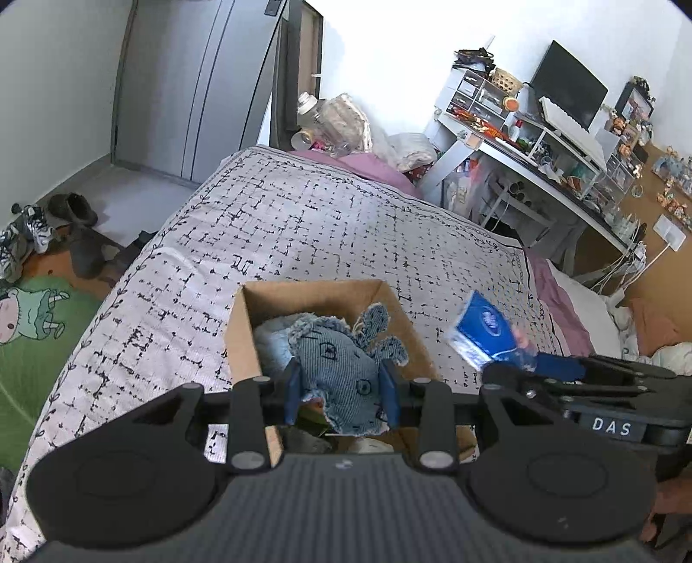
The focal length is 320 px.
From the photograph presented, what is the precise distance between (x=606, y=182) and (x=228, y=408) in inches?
62.11

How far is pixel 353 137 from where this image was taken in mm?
890

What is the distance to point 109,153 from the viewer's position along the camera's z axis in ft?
3.908

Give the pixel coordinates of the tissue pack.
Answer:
(484, 331)

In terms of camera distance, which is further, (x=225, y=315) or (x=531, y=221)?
(x=531, y=221)

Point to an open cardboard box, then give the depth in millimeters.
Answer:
[242, 329], 261 millimeters

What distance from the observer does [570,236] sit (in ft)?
4.281

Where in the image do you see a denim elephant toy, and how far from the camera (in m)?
(341, 368), 0.139 m

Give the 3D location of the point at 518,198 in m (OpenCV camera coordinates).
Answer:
(0.695, -0.355, 1.102)

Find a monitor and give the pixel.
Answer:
(566, 91)

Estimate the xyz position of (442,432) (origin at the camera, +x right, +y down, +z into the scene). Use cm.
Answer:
(2.4, 3.5, 6.9)

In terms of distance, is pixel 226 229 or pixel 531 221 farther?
pixel 531 221

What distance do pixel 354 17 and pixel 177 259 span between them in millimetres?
1088

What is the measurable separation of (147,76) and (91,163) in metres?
0.476

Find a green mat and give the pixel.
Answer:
(39, 325)

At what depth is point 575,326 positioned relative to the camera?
615mm

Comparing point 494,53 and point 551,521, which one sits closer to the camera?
point 551,521

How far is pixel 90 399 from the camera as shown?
21.4cm

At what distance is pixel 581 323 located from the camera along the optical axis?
61.5 cm

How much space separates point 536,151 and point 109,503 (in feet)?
4.163

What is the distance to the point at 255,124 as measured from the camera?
3.794ft

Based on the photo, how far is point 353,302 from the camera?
0.346 metres
